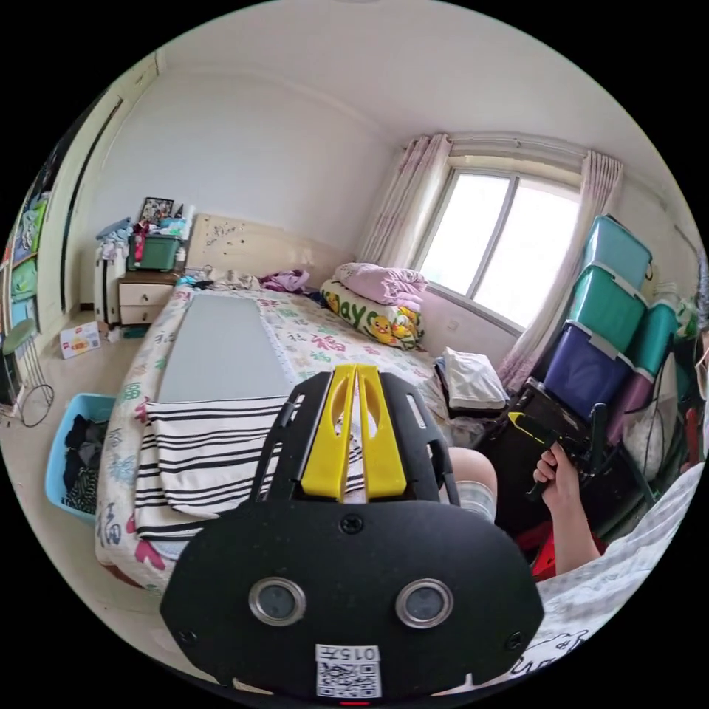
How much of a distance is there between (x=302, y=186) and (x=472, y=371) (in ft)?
8.404

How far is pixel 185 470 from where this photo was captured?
0.316m

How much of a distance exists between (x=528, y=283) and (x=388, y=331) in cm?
133.9

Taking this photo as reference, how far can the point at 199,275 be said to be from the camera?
1.410 metres

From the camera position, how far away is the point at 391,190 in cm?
199.6

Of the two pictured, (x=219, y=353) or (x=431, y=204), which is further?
(x=431, y=204)

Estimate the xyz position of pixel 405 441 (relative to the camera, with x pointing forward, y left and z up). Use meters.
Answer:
(0.075, -0.019, -0.031)

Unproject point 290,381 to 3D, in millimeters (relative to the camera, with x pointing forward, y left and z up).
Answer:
(795, 263, -81)

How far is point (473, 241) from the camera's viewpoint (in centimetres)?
172.5

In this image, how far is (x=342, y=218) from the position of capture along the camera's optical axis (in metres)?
2.336

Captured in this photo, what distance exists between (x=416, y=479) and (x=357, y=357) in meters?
1.193

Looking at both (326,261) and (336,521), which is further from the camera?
(326,261)

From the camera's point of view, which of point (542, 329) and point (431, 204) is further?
point (431, 204)

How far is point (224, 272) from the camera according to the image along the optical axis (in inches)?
64.86

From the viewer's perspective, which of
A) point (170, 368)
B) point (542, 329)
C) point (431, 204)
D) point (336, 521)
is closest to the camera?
point (336, 521)

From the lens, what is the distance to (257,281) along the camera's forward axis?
178.9 cm

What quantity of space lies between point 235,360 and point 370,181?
2.887 meters

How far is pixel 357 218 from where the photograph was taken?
2.447m

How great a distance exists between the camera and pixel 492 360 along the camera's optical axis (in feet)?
4.831

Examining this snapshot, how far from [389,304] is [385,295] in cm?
9.9

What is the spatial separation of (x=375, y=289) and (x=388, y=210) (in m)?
1.380

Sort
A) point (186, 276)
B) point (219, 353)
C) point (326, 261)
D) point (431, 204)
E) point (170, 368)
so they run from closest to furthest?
point (170, 368)
point (219, 353)
point (186, 276)
point (431, 204)
point (326, 261)

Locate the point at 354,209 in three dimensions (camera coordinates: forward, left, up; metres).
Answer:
(2.343, 0.028, 2.028)
